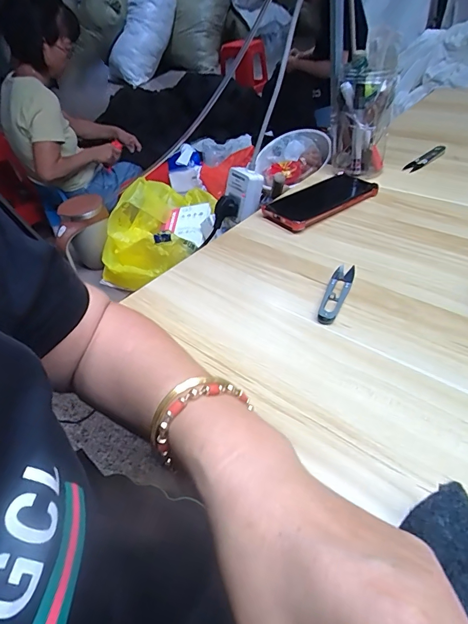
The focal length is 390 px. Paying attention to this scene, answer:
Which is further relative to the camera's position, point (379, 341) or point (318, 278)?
point (318, 278)

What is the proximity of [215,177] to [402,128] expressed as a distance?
403 millimetres

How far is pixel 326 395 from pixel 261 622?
0.705 feet

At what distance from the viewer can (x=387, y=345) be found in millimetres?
367

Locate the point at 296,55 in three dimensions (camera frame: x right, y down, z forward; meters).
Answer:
(0.321, -1.324, 2.017)

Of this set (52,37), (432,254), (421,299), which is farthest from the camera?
(52,37)

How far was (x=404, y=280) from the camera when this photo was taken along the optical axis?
16.96 inches

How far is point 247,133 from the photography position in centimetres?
260.9

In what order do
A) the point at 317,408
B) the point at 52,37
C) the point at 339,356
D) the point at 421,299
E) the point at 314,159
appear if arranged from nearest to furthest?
the point at 317,408, the point at 339,356, the point at 421,299, the point at 314,159, the point at 52,37

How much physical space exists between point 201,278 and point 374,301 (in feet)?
0.647

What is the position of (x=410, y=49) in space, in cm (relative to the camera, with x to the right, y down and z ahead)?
(94.7, -140.8, 209.5)

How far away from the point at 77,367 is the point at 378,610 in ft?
0.745

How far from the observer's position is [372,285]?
1.417ft

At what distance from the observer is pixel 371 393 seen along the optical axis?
1.077 feet

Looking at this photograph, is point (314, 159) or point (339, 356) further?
point (314, 159)

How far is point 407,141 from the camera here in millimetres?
719

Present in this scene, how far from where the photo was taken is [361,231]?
516mm

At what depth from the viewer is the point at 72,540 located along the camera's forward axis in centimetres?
17.2

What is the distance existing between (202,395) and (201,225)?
589 millimetres

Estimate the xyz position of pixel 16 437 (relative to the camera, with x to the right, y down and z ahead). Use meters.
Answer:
(-0.092, 0.053, 0.167)

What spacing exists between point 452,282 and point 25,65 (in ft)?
5.089

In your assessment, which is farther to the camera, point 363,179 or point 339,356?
point 363,179

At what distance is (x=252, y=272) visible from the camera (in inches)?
18.56
